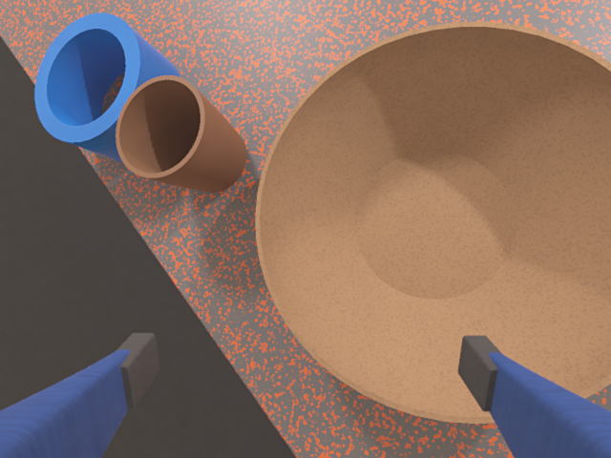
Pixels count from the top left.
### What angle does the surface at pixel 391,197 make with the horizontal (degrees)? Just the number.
0

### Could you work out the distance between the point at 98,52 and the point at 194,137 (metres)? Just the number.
0.110

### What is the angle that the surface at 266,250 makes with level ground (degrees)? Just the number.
73

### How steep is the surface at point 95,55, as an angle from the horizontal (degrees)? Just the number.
90

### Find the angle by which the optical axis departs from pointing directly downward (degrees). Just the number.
17

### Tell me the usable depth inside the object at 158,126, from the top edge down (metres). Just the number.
0.061

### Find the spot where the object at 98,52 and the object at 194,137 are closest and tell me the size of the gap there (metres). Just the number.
0.018

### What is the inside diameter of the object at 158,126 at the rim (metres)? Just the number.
0.059

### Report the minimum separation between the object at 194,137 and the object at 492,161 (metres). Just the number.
0.039

